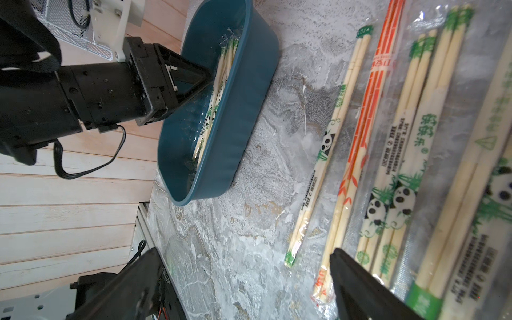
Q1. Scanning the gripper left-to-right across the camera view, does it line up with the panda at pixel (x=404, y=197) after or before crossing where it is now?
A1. After.

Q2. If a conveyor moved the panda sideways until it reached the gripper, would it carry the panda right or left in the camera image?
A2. Left.

